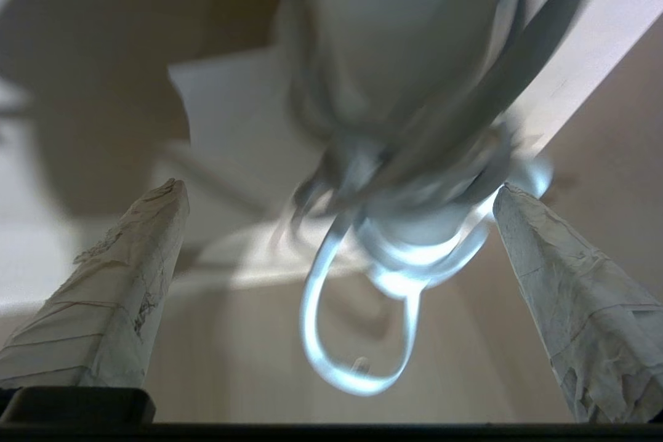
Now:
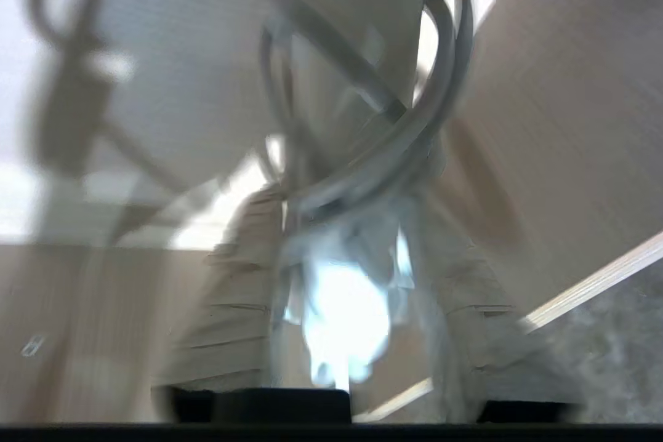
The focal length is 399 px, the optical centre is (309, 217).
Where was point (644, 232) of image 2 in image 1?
out of view
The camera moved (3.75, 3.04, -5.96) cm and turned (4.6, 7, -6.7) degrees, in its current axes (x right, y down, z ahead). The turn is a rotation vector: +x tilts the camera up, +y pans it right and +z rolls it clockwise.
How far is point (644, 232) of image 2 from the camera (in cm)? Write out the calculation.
Same point in image 1: out of view, so can't triangulate
Estimated depth ≈ 11.6 cm
